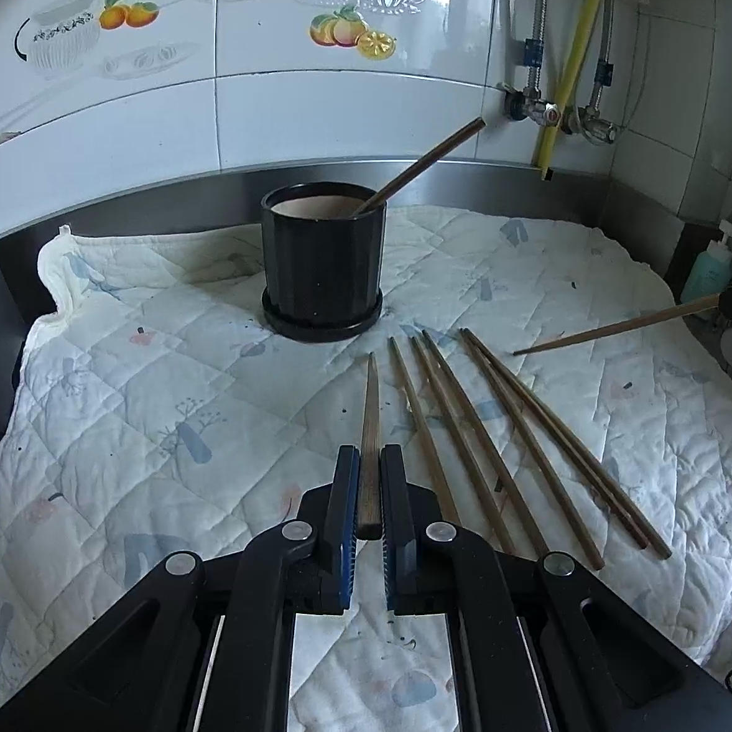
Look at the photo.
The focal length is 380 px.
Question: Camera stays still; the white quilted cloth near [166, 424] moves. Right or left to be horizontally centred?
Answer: right

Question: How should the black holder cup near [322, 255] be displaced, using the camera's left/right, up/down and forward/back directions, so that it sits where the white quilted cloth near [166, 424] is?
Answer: left 10.9 centimeters / down 12.4 centimeters / back 3.5 centimeters

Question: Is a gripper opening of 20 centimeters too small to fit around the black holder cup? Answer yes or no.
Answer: no

